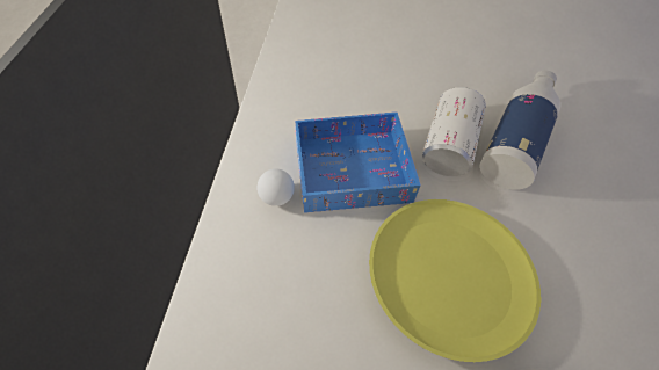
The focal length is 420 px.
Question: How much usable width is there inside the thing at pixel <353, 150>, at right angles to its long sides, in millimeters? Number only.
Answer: 119

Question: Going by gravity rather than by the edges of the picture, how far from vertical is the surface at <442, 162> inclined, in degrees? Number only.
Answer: 0

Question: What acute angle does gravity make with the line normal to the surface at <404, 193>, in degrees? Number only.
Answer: 90

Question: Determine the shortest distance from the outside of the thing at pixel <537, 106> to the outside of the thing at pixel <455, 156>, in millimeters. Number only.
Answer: 9

